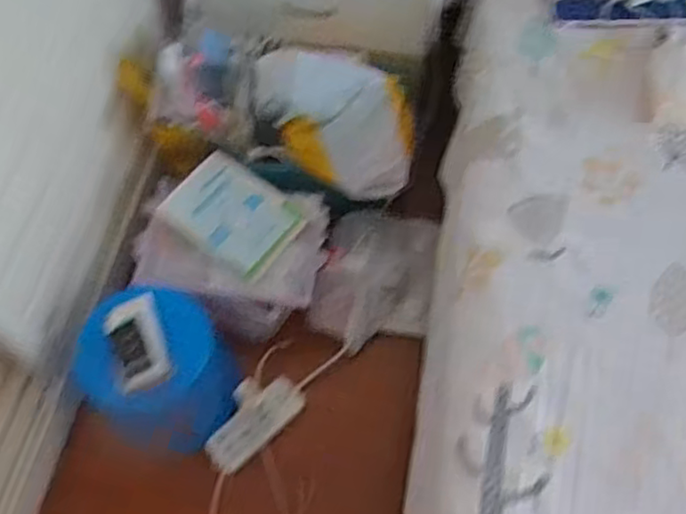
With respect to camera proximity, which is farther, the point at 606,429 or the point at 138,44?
the point at 138,44

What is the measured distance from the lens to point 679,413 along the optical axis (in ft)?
2.736

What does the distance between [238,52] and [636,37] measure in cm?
70.3

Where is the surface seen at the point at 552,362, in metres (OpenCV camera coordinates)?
(0.267, 0.135, 0.857)

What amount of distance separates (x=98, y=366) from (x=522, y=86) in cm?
89.0

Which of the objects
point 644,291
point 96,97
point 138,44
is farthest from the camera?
point 138,44

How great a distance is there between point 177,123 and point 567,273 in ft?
2.475

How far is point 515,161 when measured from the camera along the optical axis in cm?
101.4

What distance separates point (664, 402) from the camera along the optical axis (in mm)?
842

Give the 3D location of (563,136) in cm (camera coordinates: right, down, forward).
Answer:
(33.5, -18.4, 101.9)

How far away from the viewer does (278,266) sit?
4.051 feet

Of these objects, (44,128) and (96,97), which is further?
(96,97)

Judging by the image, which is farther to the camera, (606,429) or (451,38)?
(451,38)

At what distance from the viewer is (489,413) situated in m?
0.834

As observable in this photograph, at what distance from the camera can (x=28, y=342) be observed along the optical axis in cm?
107.9

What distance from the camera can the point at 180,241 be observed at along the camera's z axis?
1228 mm

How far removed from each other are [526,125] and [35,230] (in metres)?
0.807

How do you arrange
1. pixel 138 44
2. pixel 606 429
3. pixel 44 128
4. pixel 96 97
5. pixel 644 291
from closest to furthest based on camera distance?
1. pixel 606 429
2. pixel 644 291
3. pixel 44 128
4. pixel 96 97
5. pixel 138 44

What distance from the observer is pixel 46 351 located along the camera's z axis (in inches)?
45.62

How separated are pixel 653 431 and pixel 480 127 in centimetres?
56.7

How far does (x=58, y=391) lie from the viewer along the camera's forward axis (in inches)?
45.72

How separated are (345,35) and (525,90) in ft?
1.289

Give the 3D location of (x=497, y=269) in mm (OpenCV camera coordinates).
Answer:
(214, 17, 925)
